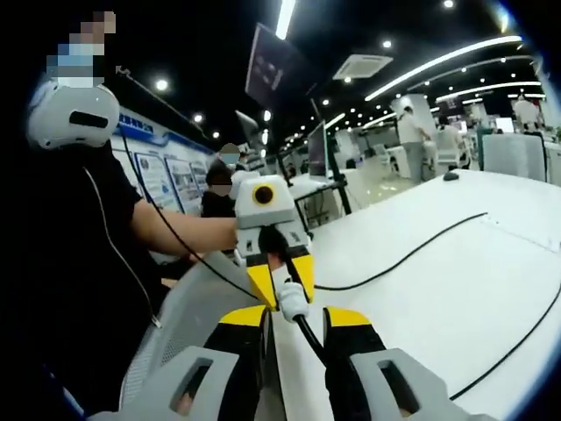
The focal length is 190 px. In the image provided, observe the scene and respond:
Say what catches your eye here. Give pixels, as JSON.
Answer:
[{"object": "cable", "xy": [308, 338]}]

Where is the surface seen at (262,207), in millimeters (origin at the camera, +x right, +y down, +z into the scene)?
(-32, -13, 241)

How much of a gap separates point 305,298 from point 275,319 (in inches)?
7.97

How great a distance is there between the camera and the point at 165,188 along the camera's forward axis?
82.69 inches

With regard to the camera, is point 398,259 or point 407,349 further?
point 398,259

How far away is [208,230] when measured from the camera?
33.5cm

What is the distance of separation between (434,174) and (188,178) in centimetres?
462.3

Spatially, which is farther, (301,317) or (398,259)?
(398,259)

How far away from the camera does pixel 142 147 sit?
5.526 feet

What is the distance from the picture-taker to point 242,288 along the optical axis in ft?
1.17

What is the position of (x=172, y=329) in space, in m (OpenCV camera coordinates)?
(-0.152, 0.149, 0.178)

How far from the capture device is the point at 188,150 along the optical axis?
316.3 cm

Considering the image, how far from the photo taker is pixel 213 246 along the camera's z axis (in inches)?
13.40

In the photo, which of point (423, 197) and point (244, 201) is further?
point (423, 197)

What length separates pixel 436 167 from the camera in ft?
8.27

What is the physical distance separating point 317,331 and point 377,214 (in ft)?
1.58

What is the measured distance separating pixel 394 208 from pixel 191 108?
3.52 metres

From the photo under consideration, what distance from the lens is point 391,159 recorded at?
3.87 meters
